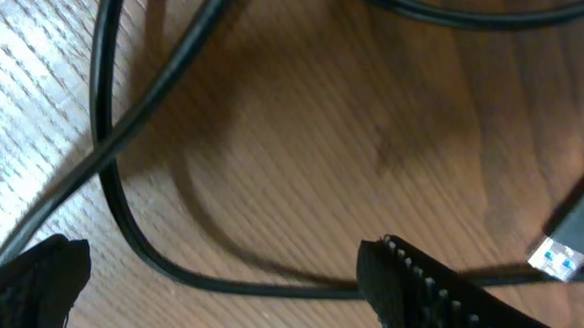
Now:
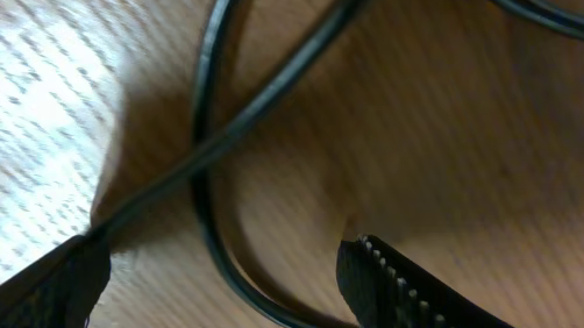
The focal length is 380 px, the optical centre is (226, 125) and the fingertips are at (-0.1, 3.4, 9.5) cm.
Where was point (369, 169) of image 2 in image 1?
[264, 130]
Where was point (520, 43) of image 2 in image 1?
[379, 24]
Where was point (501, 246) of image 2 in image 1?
[381, 192]
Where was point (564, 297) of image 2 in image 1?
[437, 233]
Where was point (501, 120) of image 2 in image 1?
[370, 86]
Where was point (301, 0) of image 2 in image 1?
out of view
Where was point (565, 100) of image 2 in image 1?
[420, 68]
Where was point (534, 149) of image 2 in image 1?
[399, 109]
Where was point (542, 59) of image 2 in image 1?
[398, 36]
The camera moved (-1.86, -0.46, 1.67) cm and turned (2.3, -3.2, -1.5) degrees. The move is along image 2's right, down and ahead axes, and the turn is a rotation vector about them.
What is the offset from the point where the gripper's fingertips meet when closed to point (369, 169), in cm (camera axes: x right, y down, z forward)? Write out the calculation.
In image 1: (264, 130)
Lens distortion: small
With the camera's turn undone = (264, 130) rotated by (-2.3, 3.2, 1.5) degrees = (285, 147)
Shift in x = 285 - 369 = -84 px
Pixels from centre = 285 - 226 = 59 px
Depth = (focal length · move right - pixels from centre · move ahead) / shift = (380 · (-1.86) - 59 · 1.67) / (-84) = (-706.8 - 98.53) / (-84) = -805.33 / (-84) = 9.6 cm
Right of the camera = (x - centre x) · depth / focal length = (369 - 226) · 9.6 / 380 = 3.6 cm
Down from the camera = (y - centre y) · depth / focal length = (169 - 125) · 9.6 / 380 = 1.1 cm
From the fingertips = (right, down, depth) - fingertips = (3.6, 1.1, 9.6) - (-0.1, 3.4, 9.5) = (3.7, -2.3, 0.1) cm
Between the fingers? no
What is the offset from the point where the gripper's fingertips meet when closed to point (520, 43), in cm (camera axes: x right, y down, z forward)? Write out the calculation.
In image 1: (379, 24)
Lens distortion: small
With the camera's turn undone = (379, 24) rotated by (-2.3, 3.2, 1.5) degrees = (405, 42)
Shift in x = 405 - 520 = -115 px
Pixels from centre = 405 - 226 = 179 px
Depth = (focal length · move right - pixels from centre · move ahead) / shift = (380 · (-1.86) - 179 · 1.67) / (-115) = (-706.8 - 298.93) / (-115) = -1005.73 / (-115) = 8.7 cm
Right of the camera = (x - centre x) · depth / focal length = (520 - 226) · 8.7 / 380 = 6.7 cm
Down from the camera = (y - centre y) · depth / focal length = (43 - 125) · 8.7 / 380 = -1.9 cm
From the fingertips = (right, down, depth) - fingertips = (6.7, -1.9, 8.7) - (-0.1, 3.4, 9.5) = (6.8, -5.3, -0.8) cm
Between the fingers? no
